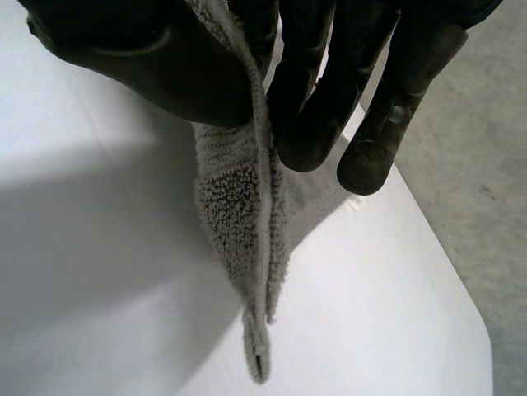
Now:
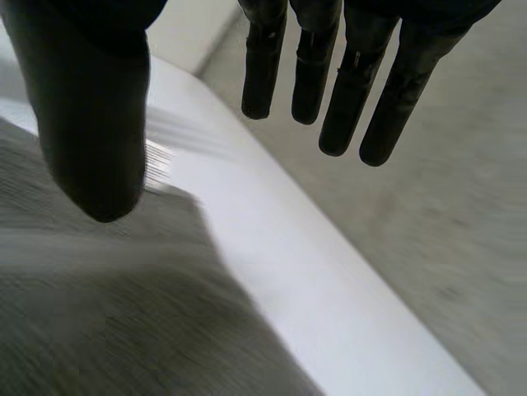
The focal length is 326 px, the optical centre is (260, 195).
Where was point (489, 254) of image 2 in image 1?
[452, 61]
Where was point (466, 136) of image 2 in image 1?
out of view
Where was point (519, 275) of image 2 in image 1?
[471, 82]
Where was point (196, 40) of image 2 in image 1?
out of view
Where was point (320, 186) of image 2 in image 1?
out of view
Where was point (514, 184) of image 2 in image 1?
out of view
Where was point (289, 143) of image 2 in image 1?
out of view
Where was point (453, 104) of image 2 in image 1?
out of view
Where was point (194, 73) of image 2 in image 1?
out of view
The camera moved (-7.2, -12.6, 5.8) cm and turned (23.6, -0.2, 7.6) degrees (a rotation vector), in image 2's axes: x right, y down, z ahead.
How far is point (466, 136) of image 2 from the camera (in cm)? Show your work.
In image 1: out of view, so can't triangulate
Depth by eye ≈ 54.7 cm
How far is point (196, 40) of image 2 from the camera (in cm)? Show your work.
In image 1: out of view, so can't triangulate
Depth by eye ≈ 80.6 cm
